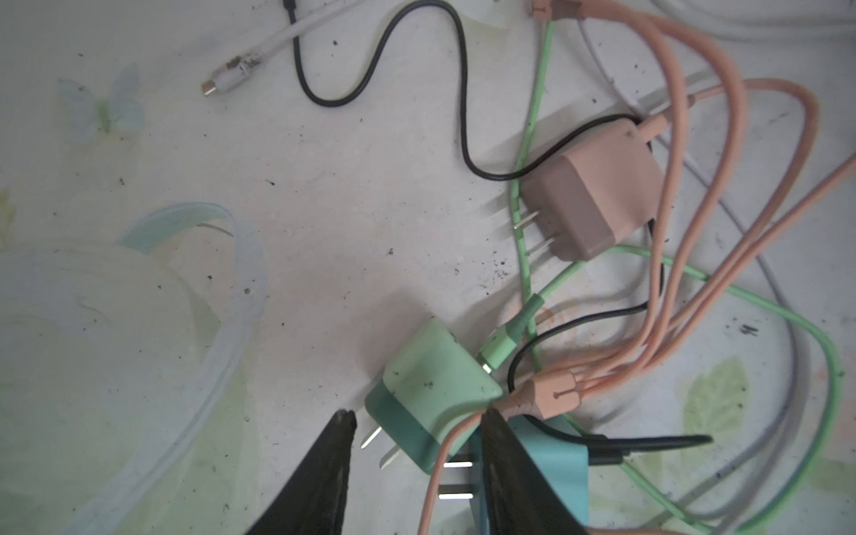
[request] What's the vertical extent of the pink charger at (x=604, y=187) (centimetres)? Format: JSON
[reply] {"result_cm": 2.6}
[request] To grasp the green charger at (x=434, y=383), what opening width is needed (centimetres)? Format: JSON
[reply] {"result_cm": 4.4}
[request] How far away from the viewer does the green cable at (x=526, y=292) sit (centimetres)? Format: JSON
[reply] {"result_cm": 14.6}
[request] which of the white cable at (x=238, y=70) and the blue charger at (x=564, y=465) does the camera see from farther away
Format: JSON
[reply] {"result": "white cable"}
